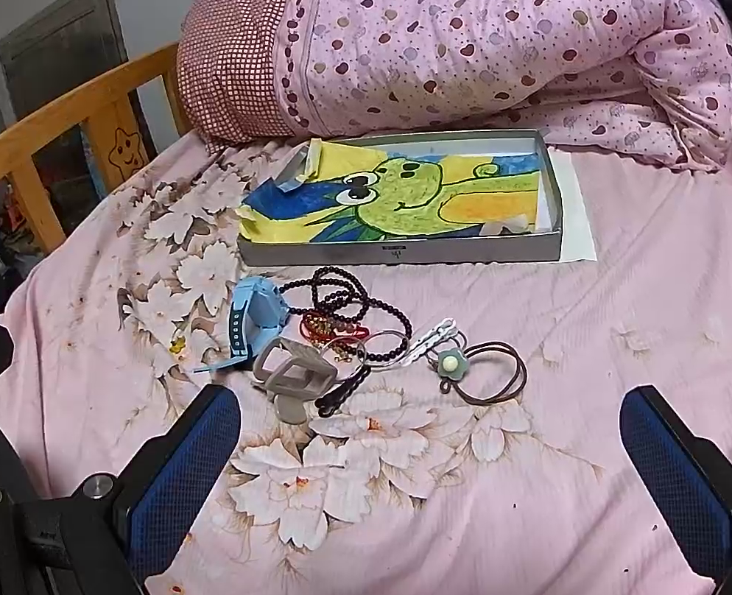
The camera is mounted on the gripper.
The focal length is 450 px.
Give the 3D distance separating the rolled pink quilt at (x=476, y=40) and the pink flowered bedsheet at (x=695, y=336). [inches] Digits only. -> 17.5
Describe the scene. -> A bed with a pink floral sheet holds a small pile of accessories, including beads, hair ties and clips. Behind them is a shallow box with a colourful cartoon drawing in it, and a folded quilt lies at the back. Two dark gripper fingers reach in from the sides.
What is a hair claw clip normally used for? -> It holds hair in place.
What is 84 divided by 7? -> 12
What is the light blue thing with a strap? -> A wristwatch
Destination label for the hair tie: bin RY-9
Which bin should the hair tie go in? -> Bin RY-9
